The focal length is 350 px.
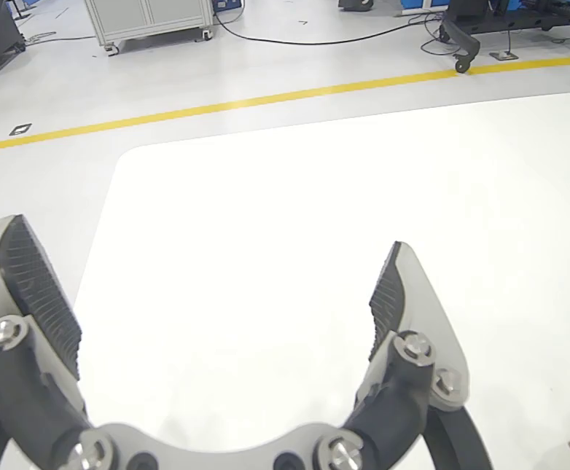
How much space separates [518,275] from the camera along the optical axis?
0.972 ft

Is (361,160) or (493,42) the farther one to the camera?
(493,42)

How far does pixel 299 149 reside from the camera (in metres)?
0.422

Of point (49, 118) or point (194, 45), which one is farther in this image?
point (194, 45)

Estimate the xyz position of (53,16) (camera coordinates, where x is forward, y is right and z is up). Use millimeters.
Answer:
(3944, -2972, 2864)

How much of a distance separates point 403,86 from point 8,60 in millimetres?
3623

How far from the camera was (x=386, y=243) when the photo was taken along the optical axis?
1.059 ft

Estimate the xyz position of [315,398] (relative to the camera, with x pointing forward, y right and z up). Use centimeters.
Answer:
(23.7, 2.0, -10.9)

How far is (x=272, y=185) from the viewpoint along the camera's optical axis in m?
0.380

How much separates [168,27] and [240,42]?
0.649 metres

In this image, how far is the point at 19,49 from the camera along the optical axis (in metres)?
3.109

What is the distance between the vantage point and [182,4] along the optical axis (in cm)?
267.4

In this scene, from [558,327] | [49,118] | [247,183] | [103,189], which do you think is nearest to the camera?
[558,327]

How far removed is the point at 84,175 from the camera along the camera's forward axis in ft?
5.302

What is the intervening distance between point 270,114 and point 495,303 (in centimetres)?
185.5

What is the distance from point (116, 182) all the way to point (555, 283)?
432 mm

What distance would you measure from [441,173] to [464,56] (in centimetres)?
205.7

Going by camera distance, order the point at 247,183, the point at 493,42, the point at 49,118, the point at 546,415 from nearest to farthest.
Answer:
the point at 546,415
the point at 247,183
the point at 49,118
the point at 493,42

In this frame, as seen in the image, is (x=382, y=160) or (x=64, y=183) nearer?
(x=382, y=160)

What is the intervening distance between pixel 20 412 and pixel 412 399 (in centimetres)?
8.3

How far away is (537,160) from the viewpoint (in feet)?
1.264

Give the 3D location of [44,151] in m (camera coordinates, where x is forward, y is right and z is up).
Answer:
(1.788, -1.377, 0.483)

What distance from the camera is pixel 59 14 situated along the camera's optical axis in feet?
12.987
